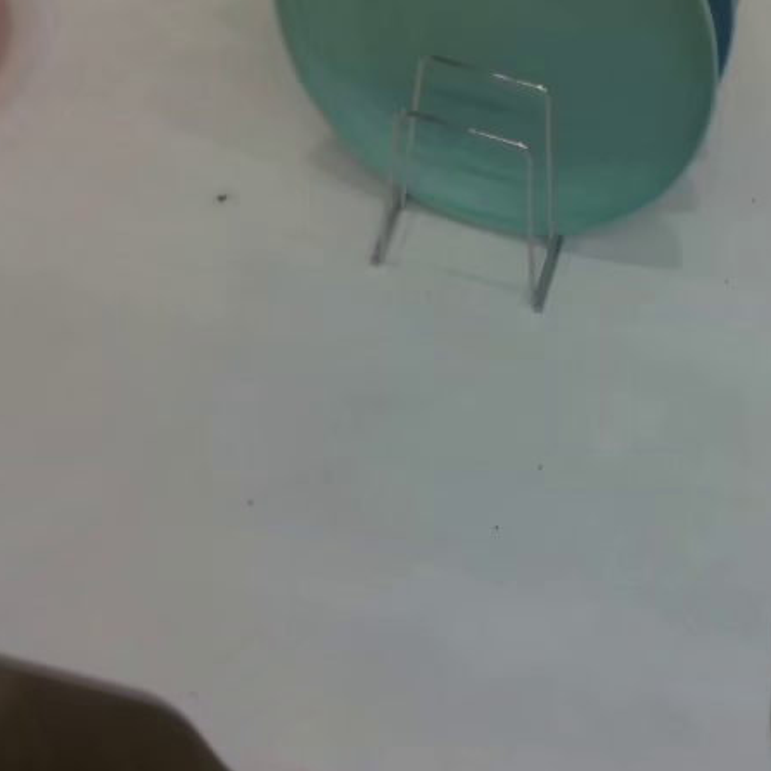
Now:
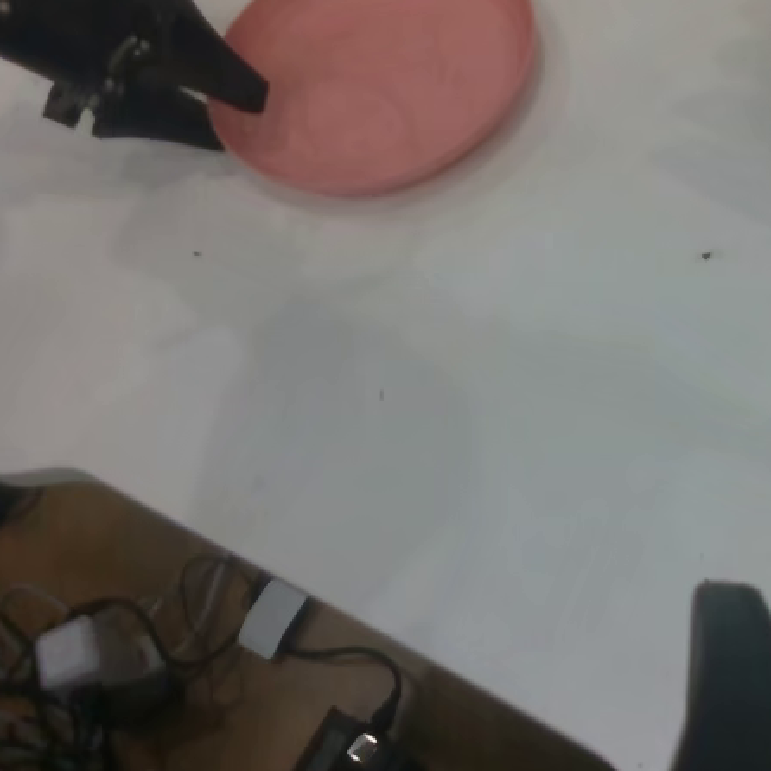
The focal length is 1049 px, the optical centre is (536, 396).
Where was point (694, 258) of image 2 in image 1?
[209, 202]
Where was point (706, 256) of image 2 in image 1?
[221, 198]
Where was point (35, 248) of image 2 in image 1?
out of view
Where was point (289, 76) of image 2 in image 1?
out of view
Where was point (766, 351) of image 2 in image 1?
[292, 283]
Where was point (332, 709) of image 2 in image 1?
out of view
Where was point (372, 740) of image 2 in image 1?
out of view
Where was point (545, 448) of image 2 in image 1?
[62, 402]
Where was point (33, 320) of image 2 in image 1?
out of view
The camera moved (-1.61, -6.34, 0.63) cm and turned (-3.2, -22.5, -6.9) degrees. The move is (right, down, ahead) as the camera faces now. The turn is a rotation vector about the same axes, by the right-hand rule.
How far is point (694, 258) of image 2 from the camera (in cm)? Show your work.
Match in image 1: (209, 202)
Lens distortion: small
Without the rotation = (209, 202) rotated by (3.2, 22.5, 6.9) degrees = (657, 136)
Shift in y = 136 - 258 = -122 px
Pixels from centre = 136 - 396 = -260 px
Depth = (focal length * move down - pixels from centre * move ahead) / shift = (1049 * (-6.34) - (-260) * 0.63) / (-122) = (-6650.66 - (-163.8)) / (-122) = -6486.86 / (-122) = 53.2 cm
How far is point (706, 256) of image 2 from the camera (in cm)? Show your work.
Match in image 1: (221, 198)
Lens distortion: small
Without the rotation = (221, 198) rotated by (3.2, 22.5, 6.9) degrees = (669, 133)
Shift in y = 133 - 256 = -123 px
Pixels from centre = 133 - 396 = -263 px
Depth = (focal length * move down - pixels from centre * move ahead) / shift = (1049 * (-6.34) - (-263) * 0.63) / (-123) = (-6650.66 - (-165.69)) / (-123) = -6484.97 / (-123) = 52.7 cm
